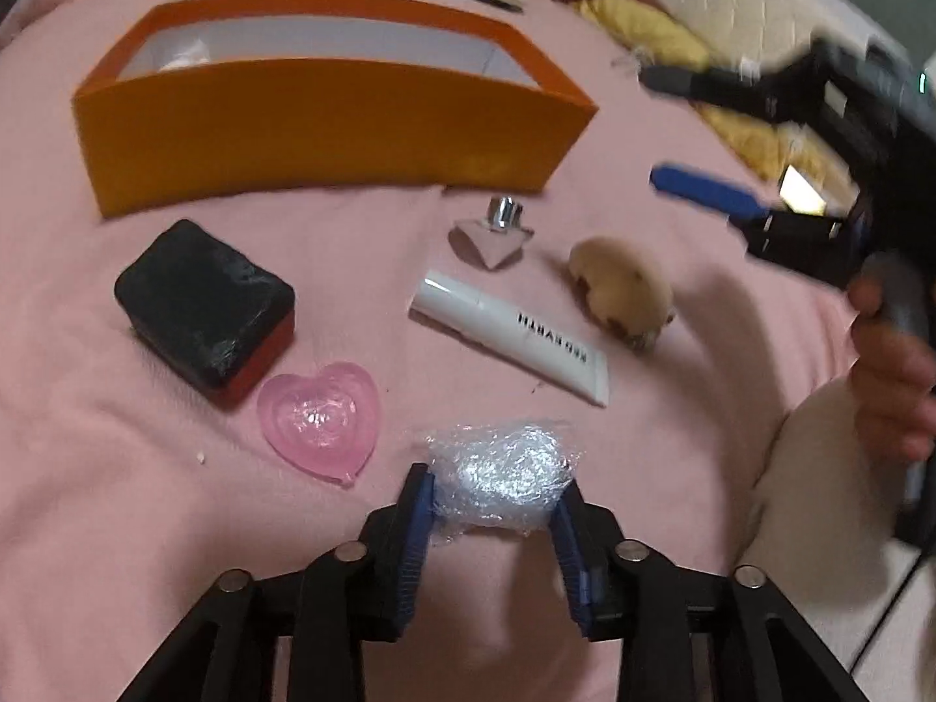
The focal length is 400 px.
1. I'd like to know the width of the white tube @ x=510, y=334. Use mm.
Something like 20 millimetres.
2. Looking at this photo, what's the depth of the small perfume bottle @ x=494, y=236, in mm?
It's 164 millimetres away.
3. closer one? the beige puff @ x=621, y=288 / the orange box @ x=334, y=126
The orange box is in front.
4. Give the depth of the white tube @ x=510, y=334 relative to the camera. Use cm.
Somewhere near 14.8 centimetres.
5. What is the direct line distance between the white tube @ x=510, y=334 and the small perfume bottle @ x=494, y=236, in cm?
About 4.7 centimetres apart.
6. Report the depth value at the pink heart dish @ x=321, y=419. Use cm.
Its depth is about 11.4 centimetres.
